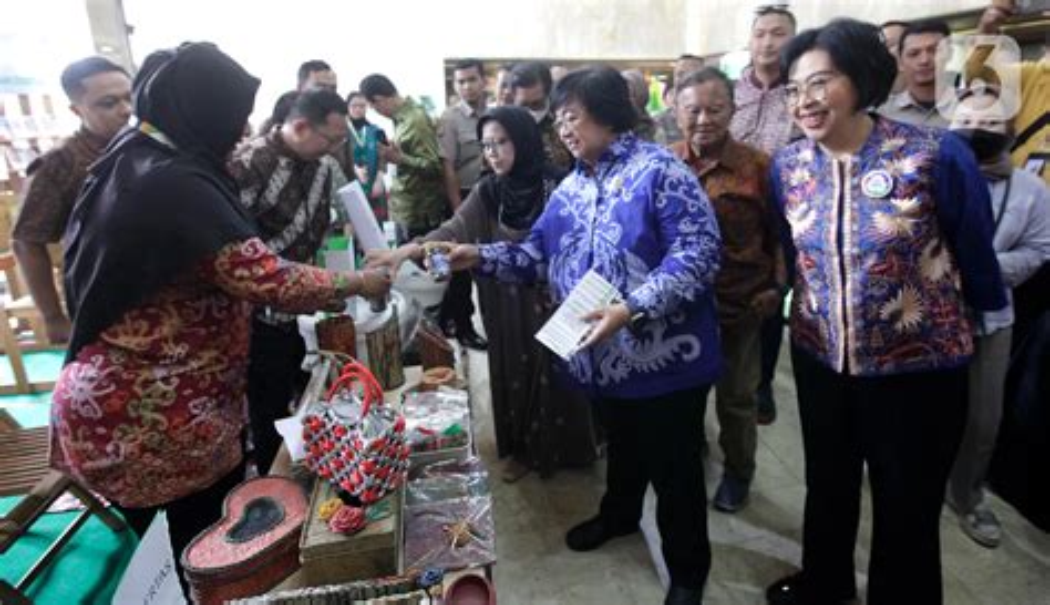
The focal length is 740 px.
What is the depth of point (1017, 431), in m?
2.805
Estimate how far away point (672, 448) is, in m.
2.166
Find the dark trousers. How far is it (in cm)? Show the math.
Location: (663, 466)
Endpoints: (641, 400), (687, 586)
Apparent span = √((687 - 641)² + (586 - 400)²) = 192 px
True span ≈ 57.9 cm
Depth = focal length · true span / apparent span = 740 · 57.9 / 192 = 223.2 cm
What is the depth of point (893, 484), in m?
1.962
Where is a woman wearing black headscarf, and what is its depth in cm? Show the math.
Location: (171, 302)
Endpoints: (180, 577), (198, 45)
Apparent span = √((198 - 180)² + (577 - 45)²) = 532 px
True span ≈ 118.6 cm
Depth = focal length · true span / apparent span = 740 · 118.6 / 532 = 165.0 cm
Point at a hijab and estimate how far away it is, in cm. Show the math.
Location: (158, 189)
Endpoints: (69, 360), (224, 54)
Apparent span = √((224 - 69)² + (360 - 54)²) = 343 px
True span ≈ 74.0 cm
Depth = focal length · true span / apparent span = 740 · 74.0 / 343 = 159.7 cm
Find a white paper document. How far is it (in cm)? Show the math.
Location: (572, 313)
Endpoints: (550, 349), (603, 278)
Apparent span = √((603 - 550)² + (349 - 278)²) = 89 px
True span ≈ 23.1 cm
Depth = focal length · true span / apparent span = 740 · 23.1 / 89 = 192.1 cm
